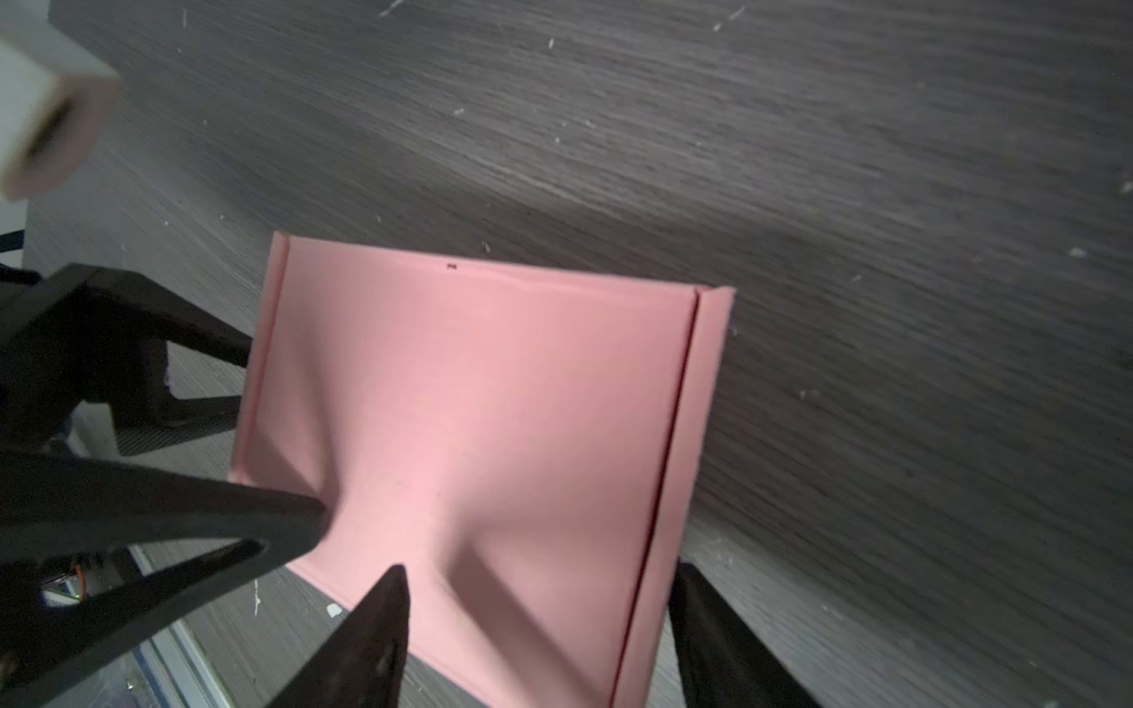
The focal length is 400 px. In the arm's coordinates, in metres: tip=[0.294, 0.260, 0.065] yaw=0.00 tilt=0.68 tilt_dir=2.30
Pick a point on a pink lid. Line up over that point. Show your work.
Pink lid: pixel (478, 399)
Going straight down, the gripper lands at: (536, 584)
Offset right in the picture ≈ -0.018 m
Offset up in the picture ≈ 0.041 m
Picture right, in the arm's axes = (cos(yaw), sin(yaw)) = (cos(0.00), sin(0.00)) = (1.000, 0.000)
Picture up, in the arm's axes = (-sin(yaw), cos(yaw)) = (0.000, 1.000)
Move = offset right * picture right + offset up * picture up = -0.018 * (1.000, 0.000) + 0.041 * (0.000, 1.000) = (-0.018, 0.041) m
New position = tip + move = (0.294, 0.260) + (-0.018, 0.041) = (0.276, 0.301) m
Length of the move = sqrt((-0.018)^2 + 0.041^2) = 0.045 m
Lined up before the move (within 0.02 m)? 0.045 >= 0.02, so no
